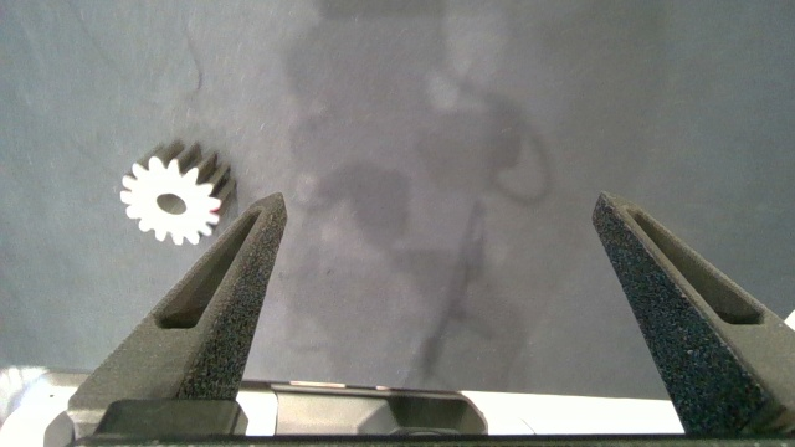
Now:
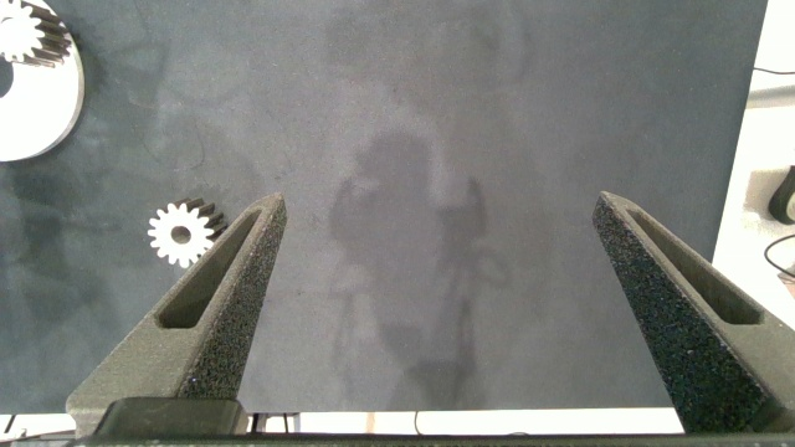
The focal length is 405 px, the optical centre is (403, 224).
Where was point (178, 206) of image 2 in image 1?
[166, 163]
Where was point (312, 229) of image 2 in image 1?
[355, 198]
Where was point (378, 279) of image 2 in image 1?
[431, 265]
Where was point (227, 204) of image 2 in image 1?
[236, 154]
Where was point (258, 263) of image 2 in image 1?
on the gripper
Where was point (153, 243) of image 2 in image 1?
[130, 212]
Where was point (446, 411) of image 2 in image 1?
[476, 392]
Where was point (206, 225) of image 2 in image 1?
[209, 192]
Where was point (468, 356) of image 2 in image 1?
[515, 348]
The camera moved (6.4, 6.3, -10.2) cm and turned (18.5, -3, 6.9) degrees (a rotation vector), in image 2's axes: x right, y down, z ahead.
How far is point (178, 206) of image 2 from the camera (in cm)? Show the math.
Match in image 1: (166, 163)
Lens distortion: small
Corrected for the turn = (166, 163) rotated by (-18.5, 3, -6.9) degrees = (193, 322)
Shift in y = 322 − 206 = 116 px
Pixels from centre = 322 − 224 = 98 px
Depth = (focal length × move down − pixels from centre × move ahead) / shift = (405 × 6.3 − 98 × (-10.2)) / 116 = (2551.5 − (-999.6)) / 116 = 3551.1 / 116 = 30.6 cm
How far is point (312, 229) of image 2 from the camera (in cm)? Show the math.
Match in image 1: (355, 198)
Lens distortion: small
Corrected for the turn = (355, 198) rotated by (-18.5, 3, -6.9) degrees = (380, 336)
Shift in y = 336 − 229 = 107 px
Pixels from centre = 336 − 224 = 112 px
Depth = (focal length × move down − pixels from centre × move ahead) / shift = (405 × 6.3 − 112 × (-10.2)) / 107 = (2551.5 − (-1142.4)) / 107 = 3693.9 / 107 = 34.5 cm
